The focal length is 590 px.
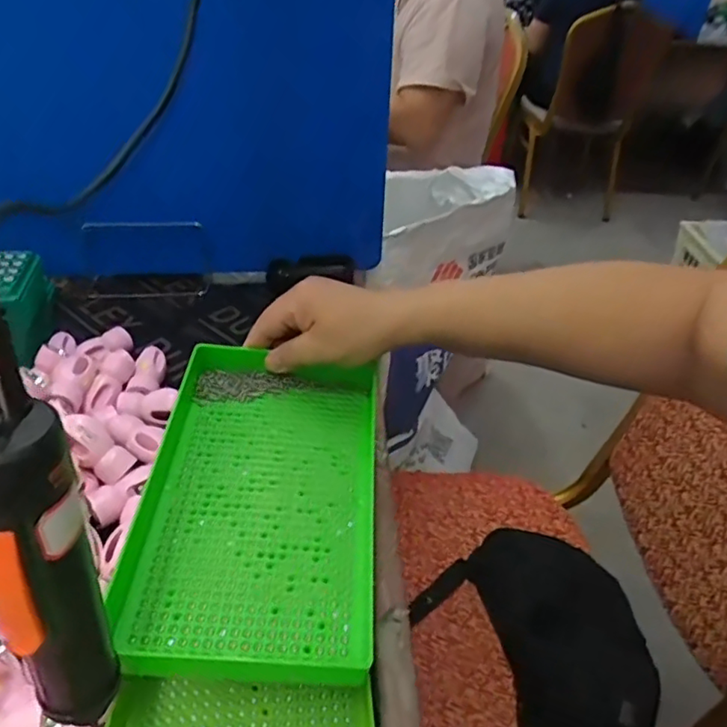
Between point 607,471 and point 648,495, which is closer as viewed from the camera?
point 648,495

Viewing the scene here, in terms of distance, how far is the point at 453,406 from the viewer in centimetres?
152.6

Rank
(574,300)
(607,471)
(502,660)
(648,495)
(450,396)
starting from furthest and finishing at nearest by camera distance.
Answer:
1. (450,396)
2. (607,471)
3. (648,495)
4. (502,660)
5. (574,300)

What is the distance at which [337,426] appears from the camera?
0.463 m

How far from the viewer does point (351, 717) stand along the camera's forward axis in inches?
13.99

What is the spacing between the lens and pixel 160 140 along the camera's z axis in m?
0.814

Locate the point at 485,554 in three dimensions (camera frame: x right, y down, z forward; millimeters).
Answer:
(160, 250, 770)

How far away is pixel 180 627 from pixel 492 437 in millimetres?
1314

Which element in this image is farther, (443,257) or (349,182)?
(443,257)

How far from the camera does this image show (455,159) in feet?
4.387

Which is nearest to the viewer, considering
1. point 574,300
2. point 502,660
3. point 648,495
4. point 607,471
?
point 574,300

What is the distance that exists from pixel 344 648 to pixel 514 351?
9.36 inches

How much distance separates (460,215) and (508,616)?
0.562m

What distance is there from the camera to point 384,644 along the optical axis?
1.298 feet

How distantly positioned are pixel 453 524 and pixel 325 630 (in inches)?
20.13

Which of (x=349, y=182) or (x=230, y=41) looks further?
(x=349, y=182)

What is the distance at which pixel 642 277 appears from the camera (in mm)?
406

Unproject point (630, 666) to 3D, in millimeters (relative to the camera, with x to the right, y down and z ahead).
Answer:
(287, 324, 632)

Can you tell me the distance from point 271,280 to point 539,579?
502 mm

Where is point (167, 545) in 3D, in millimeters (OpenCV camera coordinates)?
(-125, 116, 375)

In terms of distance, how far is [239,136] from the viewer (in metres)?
0.801

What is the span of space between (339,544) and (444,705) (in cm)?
36.2

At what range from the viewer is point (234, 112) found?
0.779m
